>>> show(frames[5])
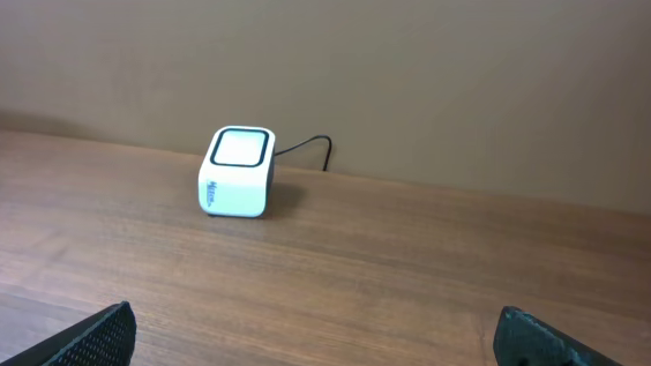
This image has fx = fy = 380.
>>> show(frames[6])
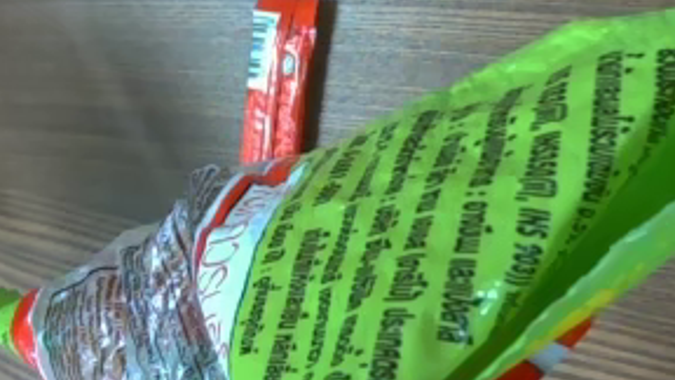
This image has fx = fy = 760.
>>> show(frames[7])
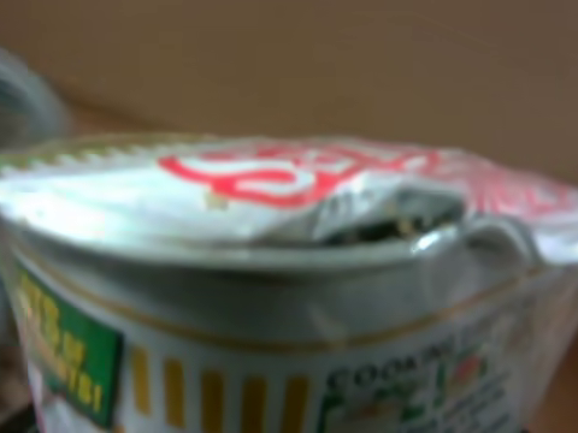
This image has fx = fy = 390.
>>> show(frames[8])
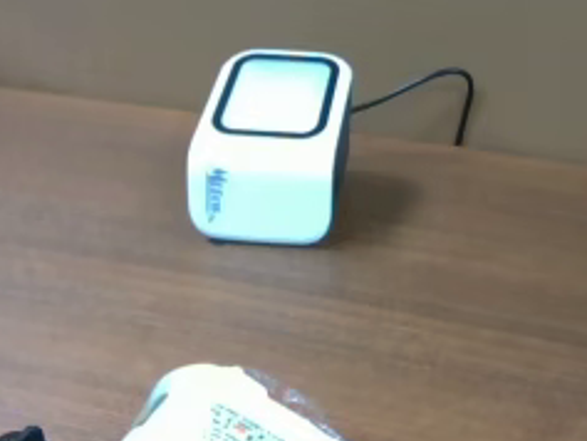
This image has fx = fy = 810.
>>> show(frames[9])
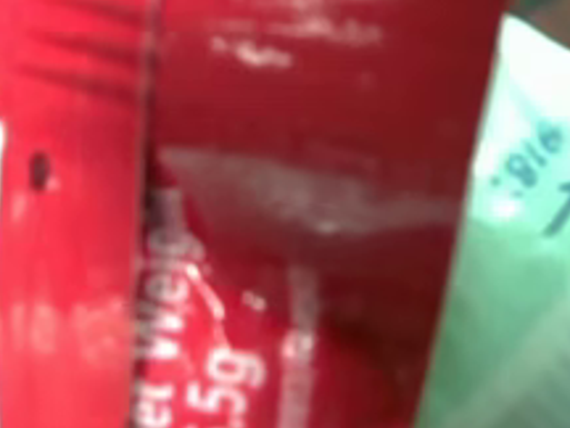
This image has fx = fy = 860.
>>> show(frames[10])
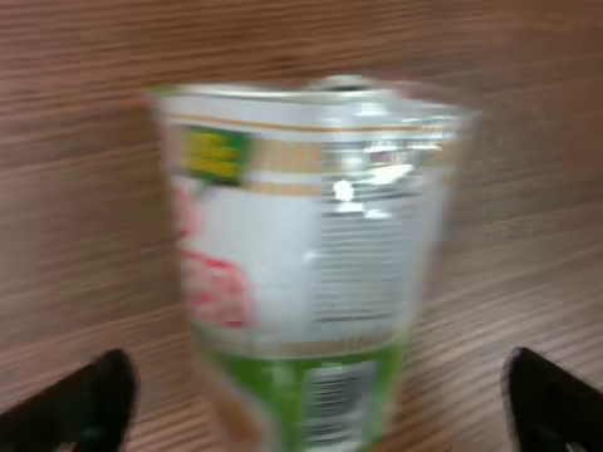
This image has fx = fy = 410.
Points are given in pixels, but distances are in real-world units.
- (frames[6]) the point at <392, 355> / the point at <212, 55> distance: 28.2 centimeters
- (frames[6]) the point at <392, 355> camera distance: 7.8 centimeters
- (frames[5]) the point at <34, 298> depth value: 34.0 centimeters
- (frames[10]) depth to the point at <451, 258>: 20.0 centimeters
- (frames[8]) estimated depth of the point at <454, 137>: 63.7 centimeters
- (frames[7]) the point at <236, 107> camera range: 60.6 centimeters
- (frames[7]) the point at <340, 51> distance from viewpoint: 52.0 centimeters
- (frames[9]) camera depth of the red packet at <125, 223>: 6.5 centimeters
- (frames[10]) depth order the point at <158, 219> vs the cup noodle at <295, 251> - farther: the point at <158, 219>
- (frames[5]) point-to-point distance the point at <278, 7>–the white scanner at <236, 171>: 26.3 centimeters
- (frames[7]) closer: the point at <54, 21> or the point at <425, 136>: the point at <54, 21>
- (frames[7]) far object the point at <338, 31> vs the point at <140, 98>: the point at <140, 98>
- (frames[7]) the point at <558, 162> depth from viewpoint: 68.0 centimeters
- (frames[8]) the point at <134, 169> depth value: 61.7 centimeters
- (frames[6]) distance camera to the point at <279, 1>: 31.7 centimeters
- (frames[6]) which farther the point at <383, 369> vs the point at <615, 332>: the point at <615, 332>
